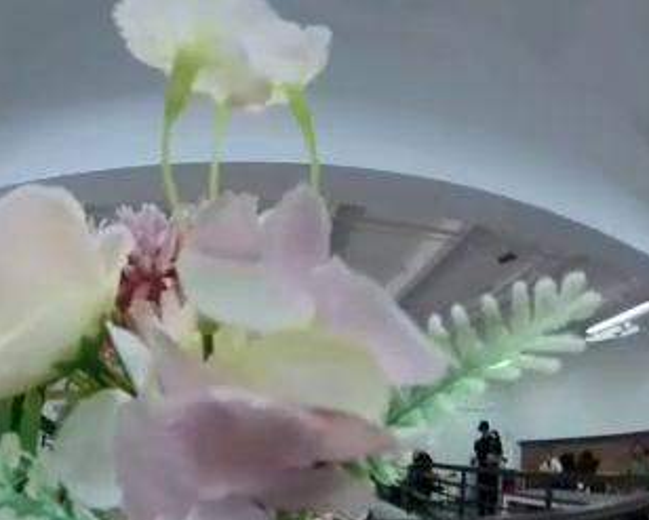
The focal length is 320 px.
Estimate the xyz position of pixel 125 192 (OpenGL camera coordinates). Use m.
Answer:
(-0.723, 0.304, -1.088)

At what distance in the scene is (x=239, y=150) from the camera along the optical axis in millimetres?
1121

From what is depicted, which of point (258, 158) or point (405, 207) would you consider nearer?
point (258, 158)

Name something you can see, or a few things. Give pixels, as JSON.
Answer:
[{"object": "bouquet", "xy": [178, 396]}]

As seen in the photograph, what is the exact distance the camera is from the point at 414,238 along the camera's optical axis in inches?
152.12

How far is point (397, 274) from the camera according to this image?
4495 mm

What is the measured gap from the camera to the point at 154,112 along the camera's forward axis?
1175mm

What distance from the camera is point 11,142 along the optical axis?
3.342 ft

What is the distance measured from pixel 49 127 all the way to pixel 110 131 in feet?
1.141

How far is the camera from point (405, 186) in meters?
1.251

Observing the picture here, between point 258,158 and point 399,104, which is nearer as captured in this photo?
point 258,158

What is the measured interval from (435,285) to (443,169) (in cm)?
349.9

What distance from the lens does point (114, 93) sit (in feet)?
3.998

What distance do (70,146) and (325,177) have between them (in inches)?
39.22

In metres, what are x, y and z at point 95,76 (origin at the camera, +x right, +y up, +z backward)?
(-0.982, 0.989, -1.277)

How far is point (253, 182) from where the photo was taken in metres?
1.166

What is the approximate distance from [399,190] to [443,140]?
338 mm
